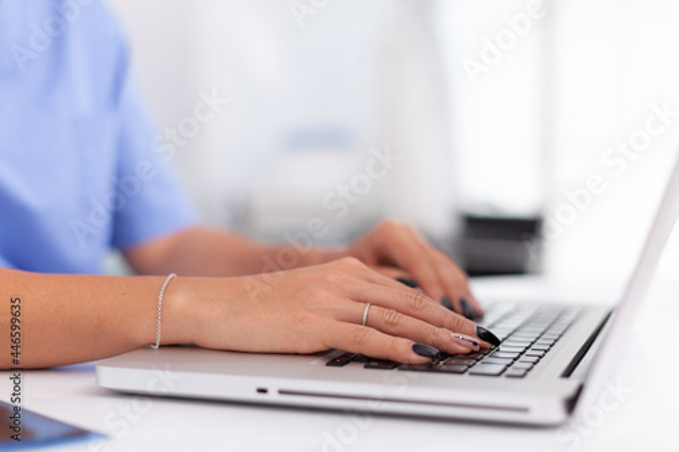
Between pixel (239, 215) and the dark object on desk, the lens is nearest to the dark object on desk.
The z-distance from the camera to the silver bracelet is 2.2 ft.
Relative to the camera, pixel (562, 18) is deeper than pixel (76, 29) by 3.2 ft.
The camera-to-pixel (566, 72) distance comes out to 6.2 ft.
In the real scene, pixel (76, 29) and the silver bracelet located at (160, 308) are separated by 1.1 ft, point to point.
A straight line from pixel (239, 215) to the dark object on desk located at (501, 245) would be 2.3 ft long.
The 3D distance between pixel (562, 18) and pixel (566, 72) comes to 0.3 ft.
